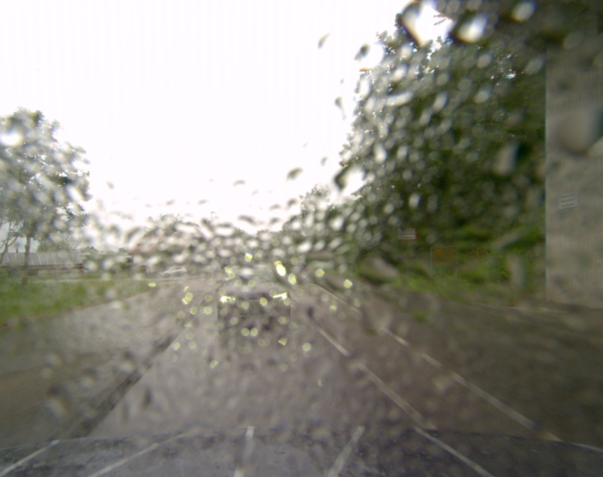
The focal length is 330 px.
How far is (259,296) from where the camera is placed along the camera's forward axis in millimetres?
7422

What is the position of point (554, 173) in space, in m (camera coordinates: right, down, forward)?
(6.78, -1.71, 10.34)

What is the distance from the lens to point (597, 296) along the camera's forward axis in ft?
29.6

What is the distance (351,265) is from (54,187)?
2307cm

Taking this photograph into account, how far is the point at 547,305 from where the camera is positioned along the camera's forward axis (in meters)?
10.4

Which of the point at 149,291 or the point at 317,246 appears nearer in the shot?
the point at 149,291

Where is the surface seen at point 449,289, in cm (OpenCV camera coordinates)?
(475, 175, 1163)

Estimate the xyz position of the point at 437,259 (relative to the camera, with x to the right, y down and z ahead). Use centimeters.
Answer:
(532, 91, 1416)

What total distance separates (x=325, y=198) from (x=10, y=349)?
2167 inches

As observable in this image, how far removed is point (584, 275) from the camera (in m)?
9.38

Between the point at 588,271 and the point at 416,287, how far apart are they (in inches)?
244

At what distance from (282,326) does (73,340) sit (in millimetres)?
4647

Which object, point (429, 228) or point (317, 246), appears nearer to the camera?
point (429, 228)

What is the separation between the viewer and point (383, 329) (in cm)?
765

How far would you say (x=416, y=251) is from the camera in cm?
2383

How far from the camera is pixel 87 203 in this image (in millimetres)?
15987

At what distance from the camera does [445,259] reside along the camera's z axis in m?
14.2

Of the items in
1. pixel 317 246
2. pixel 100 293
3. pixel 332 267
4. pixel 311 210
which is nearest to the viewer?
pixel 100 293

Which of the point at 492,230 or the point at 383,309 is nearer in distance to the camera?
the point at 383,309

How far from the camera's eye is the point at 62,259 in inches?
1585

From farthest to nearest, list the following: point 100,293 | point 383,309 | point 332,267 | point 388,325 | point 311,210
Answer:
point 311,210 → point 332,267 → point 100,293 → point 383,309 → point 388,325

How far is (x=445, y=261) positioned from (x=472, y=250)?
679 centimetres

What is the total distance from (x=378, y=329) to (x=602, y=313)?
5490 millimetres
